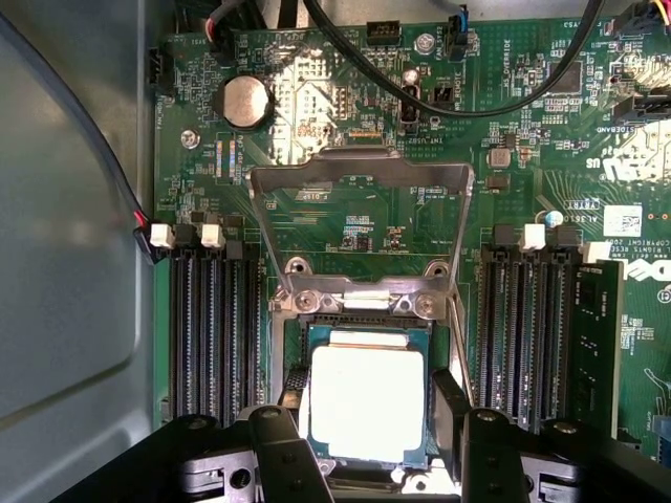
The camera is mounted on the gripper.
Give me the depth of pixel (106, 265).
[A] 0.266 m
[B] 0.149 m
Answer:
B
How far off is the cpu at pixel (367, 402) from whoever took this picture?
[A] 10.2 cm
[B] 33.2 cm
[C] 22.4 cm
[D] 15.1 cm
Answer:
D
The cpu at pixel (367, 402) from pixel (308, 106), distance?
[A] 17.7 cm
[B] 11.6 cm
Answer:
B
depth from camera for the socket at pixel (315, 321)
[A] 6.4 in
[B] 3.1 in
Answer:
A
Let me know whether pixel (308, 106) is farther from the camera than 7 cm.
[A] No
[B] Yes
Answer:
B
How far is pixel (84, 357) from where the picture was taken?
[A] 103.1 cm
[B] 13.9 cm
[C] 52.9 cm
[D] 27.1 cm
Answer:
B
